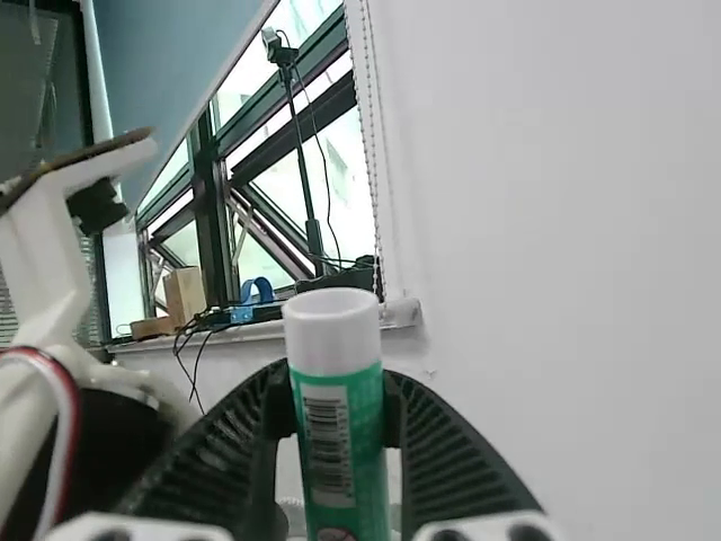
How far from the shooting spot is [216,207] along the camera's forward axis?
120.8 cm

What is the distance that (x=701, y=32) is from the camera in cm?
37.0

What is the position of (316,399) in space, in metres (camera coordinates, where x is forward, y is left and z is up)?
(0.114, 0.012, -0.029)

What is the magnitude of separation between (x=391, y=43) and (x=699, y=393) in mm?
485

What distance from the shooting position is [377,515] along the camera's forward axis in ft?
0.405

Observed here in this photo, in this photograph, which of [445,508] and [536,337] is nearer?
[445,508]

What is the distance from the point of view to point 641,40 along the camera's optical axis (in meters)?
0.402

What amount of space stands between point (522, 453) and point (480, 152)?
1.031 feet

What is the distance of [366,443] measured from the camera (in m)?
0.117

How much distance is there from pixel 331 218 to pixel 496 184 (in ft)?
1.631

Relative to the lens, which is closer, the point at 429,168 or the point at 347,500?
the point at 347,500

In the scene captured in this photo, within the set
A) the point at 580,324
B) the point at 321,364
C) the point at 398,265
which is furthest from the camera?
the point at 398,265

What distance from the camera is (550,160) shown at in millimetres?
475

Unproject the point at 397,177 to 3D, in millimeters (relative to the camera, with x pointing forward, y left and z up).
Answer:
(624, -33, 115)

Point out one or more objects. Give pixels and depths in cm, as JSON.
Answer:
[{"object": "glue stick", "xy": [332, 338], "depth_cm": 11.1}]

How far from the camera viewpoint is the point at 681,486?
405mm

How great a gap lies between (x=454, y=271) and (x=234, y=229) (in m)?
0.773

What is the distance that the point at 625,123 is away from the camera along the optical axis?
42.1 cm
